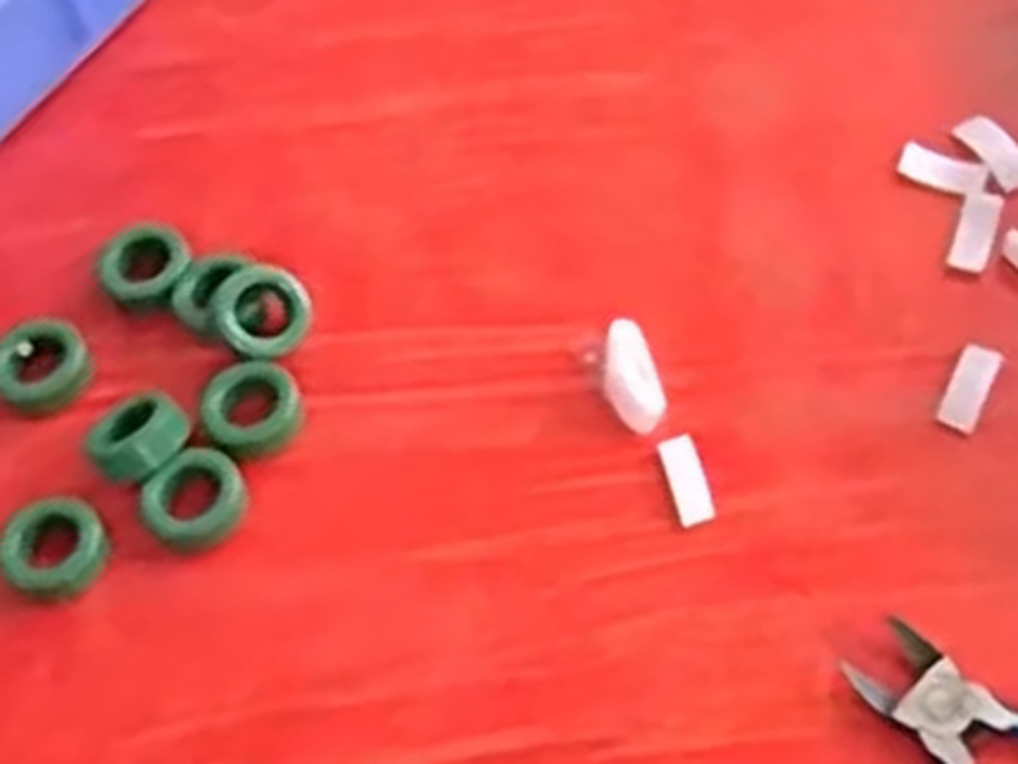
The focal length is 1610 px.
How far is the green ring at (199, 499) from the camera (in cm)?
50.0
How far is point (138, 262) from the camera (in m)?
0.54
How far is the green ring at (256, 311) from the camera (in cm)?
52.7
